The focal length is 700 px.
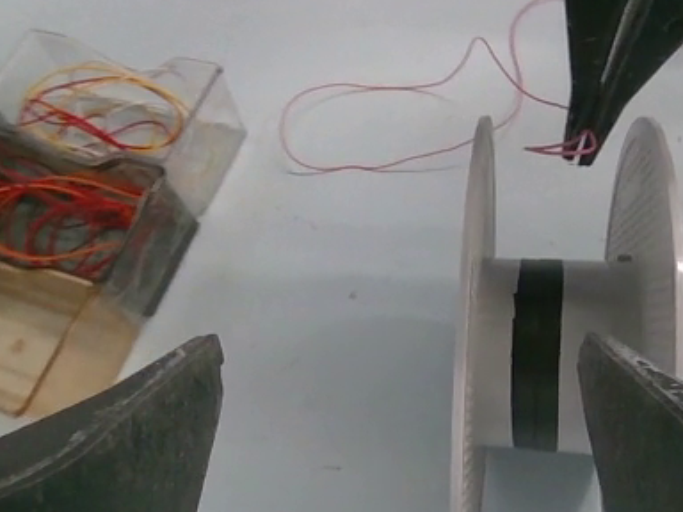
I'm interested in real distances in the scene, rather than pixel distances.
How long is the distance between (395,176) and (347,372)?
139mm

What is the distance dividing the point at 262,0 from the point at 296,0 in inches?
1.13

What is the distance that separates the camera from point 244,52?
0.553 m

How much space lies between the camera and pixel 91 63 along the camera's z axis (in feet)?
1.675

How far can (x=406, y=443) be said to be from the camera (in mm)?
386

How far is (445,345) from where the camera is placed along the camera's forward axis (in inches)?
16.04

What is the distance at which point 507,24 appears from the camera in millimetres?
512

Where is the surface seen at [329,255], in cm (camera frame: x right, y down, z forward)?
(-0.7, 0.0, 45.3)

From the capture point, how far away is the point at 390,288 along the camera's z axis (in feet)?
1.418

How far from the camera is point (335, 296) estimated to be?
0.439m

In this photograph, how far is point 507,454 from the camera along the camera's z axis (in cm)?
37.1

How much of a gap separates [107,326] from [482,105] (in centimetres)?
28.4

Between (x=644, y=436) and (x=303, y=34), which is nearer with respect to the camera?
(x=644, y=436)

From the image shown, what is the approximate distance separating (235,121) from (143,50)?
0.139 meters

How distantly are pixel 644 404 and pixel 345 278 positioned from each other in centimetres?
33.8

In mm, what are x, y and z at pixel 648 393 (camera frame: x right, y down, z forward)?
(49, 22, 107)

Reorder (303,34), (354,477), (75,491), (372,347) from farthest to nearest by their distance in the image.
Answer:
(303,34), (372,347), (354,477), (75,491)

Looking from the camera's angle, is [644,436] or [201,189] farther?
[201,189]

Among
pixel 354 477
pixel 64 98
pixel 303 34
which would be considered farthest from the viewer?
pixel 303 34

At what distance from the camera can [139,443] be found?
108 millimetres

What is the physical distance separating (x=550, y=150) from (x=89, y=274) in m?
0.303

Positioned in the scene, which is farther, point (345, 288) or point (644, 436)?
point (345, 288)

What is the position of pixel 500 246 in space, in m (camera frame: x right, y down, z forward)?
(0.100, -0.006, 0.429)
